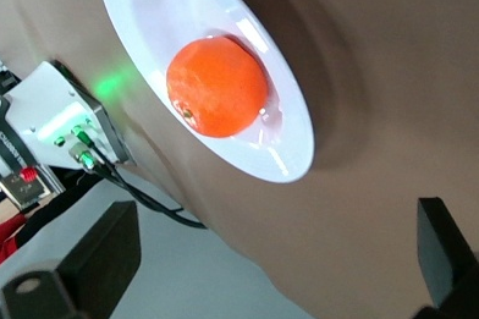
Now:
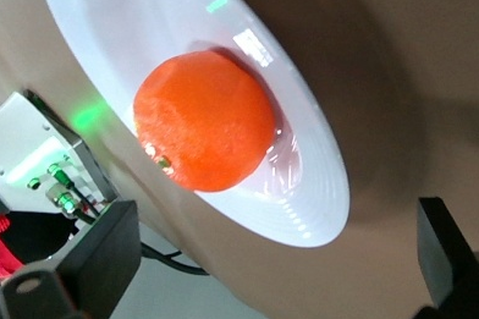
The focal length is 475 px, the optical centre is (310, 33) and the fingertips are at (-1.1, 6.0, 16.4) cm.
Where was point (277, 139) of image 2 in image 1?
[268, 103]
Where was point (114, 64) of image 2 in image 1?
[149, 43]
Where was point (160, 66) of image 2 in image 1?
[187, 46]
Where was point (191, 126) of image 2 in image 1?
[208, 89]
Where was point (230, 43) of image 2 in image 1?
[237, 32]
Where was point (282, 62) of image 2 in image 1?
[272, 49]
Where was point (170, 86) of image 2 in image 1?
[195, 60]
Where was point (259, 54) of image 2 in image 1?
[258, 43]
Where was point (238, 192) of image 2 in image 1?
[237, 142]
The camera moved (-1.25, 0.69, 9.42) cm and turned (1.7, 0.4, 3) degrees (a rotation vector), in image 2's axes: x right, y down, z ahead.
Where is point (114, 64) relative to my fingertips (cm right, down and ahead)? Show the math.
Same point in image 1: (149, 43)
Lens distortion: small
With the camera's turn undone = (149, 43) rotated by (-1.7, -0.4, -3) degrees = (146, 66)
Disparity in x = 146 - 114 = 32 px
Pixels from centre = 146 - 310 = -164 px
Depth = (focal length * move right - pixels from centre * move ahead) / disparity = (475 * (-1.25) - (-164) * 9.42) / 32 = (-593.75 - (-1544.88)) / 32 = 951.13 / 32 = 29.7 cm
Right of the camera = (x - centre x) * depth / focal length = (114 - 310) * 29.7 / 475 = -12.3 cm
Down from the camera = (y - centre y) * depth / focal length = (64 - 33) * 29.7 / 475 = 1.9 cm
Offset = (right, down, depth) - fingertips = (-12.3, 1.9, 29.7) - (-1.1, 6.0, 16.4) = (-11.2, -4.1, 13.3) cm
Would the fingertips close on that exact spot? no
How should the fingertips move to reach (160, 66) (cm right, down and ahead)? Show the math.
Same point in image 1: (187, 46)
Lens distortion: small
With the camera's turn undone = (187, 46) rotated by (-1.7, -0.4, -3) degrees = (184, 67)
Disparity in x = 184 - 160 = 24 px
Pixels from centre = 184 - 310 = -126 px
Depth = (focal length * move right - pixels from centre * move ahead) / disparity = (475 * (-1.25) - (-126) * 9.42) / 24 = (-593.75 - (-1186.92)) / 24 = 593.17 / 24 = 24.7 cm
Right of the camera = (x - centre x) * depth / focal length = (160 - 310) * 24.7 / 475 = -7.8 cm
Down from the camera = (y - centre y) * depth / focal length = (66 - 33) * 24.7 / 475 = 1.7 cm
Offset = (right, down, depth) - fingertips = (-7.8, 1.7, 24.7) - (-1.1, 6.0, 16.4) = (-6.7, -4.3, 8.3) cm
Would the fingertips close on that exact spot? no
